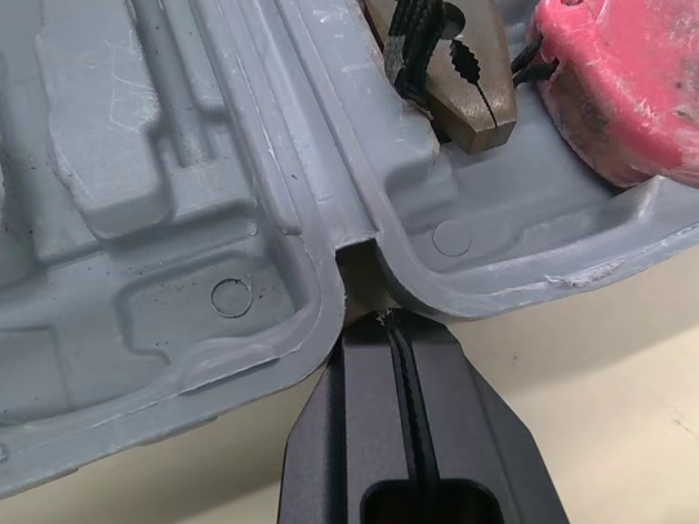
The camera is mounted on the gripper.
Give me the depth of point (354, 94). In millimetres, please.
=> 103 millimetres.
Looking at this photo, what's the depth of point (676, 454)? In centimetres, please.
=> 11.0 centimetres.
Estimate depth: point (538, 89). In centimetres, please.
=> 12.1 centimetres.
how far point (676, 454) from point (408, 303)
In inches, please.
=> 2.9 inches.
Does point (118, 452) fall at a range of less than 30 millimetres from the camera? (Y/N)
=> N.
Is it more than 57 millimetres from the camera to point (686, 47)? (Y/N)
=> Y.
